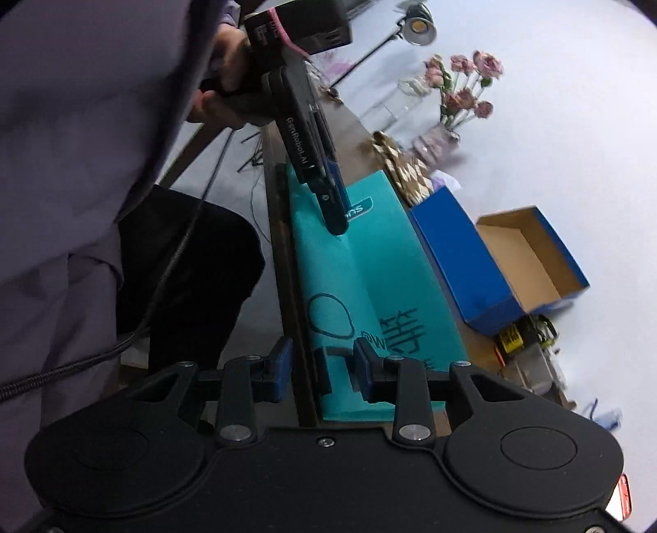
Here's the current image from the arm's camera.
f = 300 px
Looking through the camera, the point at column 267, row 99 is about 206 mm away.
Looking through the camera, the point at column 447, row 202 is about 607 mm away.
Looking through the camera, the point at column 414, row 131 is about 1277 mm away.
